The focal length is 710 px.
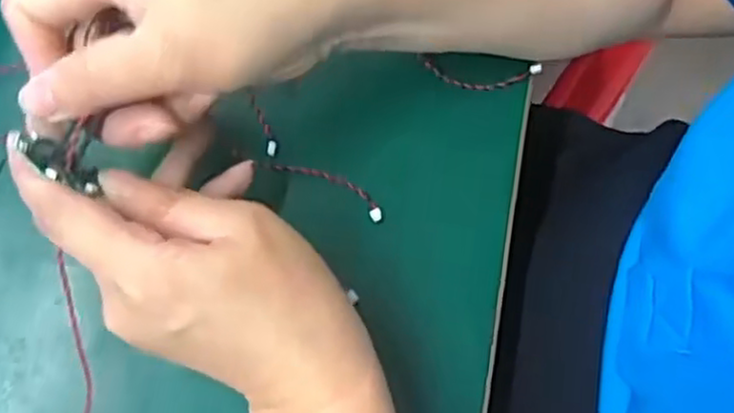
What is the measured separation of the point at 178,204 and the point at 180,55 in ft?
0.172

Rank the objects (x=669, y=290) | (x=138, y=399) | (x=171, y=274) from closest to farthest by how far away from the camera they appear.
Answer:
(x=171, y=274) → (x=669, y=290) → (x=138, y=399)

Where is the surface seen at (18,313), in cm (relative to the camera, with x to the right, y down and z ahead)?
(-14.7, 4.5, 29.3)

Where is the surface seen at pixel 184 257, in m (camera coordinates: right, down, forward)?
(-0.059, 0.016, 0.225)

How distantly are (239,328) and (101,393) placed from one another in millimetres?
99

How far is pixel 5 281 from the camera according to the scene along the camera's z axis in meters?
0.295

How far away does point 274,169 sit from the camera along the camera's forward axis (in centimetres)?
31.9

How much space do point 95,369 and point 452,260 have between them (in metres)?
0.158

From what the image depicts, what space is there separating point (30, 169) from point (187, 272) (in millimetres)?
66

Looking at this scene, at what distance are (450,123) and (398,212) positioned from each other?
0.052 metres

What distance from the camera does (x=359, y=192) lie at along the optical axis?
324 mm

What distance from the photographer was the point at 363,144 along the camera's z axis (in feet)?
1.091

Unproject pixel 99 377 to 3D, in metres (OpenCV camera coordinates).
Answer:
(-0.110, 0.070, 0.289)

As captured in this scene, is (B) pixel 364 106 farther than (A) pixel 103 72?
Yes

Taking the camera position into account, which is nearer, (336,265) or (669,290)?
(669,290)

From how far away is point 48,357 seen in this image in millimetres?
290

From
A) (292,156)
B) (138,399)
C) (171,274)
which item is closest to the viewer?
(171,274)

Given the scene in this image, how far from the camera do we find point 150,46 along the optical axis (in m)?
0.227

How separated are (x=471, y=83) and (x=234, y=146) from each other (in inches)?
4.71

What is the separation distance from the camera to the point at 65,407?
28.5 centimetres

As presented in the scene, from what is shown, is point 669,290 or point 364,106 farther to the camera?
point 364,106

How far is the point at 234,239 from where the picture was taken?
0.234m

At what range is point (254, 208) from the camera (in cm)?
24.3
